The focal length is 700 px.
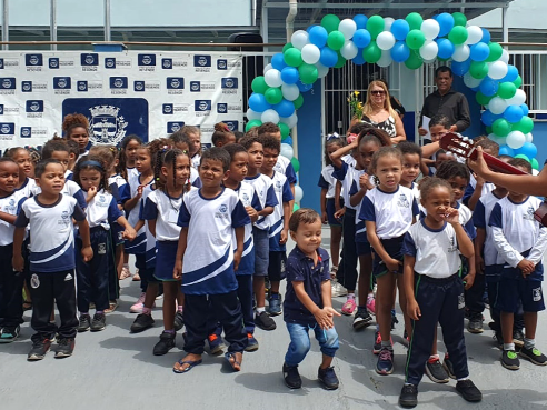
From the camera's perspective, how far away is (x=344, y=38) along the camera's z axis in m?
8.62

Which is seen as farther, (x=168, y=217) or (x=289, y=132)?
(x=289, y=132)

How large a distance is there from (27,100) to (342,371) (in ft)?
22.8

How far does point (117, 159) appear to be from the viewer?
663 centimetres

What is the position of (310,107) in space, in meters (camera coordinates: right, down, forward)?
(0.53, -1.39, 9.93)

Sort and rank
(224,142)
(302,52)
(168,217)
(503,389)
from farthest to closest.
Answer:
(302,52) > (224,142) > (168,217) > (503,389)

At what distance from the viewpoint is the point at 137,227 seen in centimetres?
553

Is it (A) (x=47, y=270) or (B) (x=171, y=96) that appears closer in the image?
(A) (x=47, y=270)

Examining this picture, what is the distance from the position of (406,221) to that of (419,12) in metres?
6.95

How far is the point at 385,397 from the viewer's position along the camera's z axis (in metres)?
4.04

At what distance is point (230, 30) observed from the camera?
52.2 ft

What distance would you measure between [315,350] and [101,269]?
1.84 m

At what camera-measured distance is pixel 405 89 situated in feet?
32.9

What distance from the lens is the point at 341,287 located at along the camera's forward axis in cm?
631

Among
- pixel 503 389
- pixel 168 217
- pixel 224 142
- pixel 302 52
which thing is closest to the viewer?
pixel 503 389

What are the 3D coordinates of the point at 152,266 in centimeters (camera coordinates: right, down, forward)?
(-94, 48, 549)

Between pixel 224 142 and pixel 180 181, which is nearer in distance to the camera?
pixel 180 181

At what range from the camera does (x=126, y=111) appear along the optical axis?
31.6ft

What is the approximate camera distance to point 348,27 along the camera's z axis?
339 inches

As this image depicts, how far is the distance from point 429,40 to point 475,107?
5.04 ft

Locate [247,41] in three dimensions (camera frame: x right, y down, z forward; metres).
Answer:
(-0.41, -2.56, 10.99)

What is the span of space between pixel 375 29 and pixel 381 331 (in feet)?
16.9

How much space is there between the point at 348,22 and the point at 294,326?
5415 millimetres
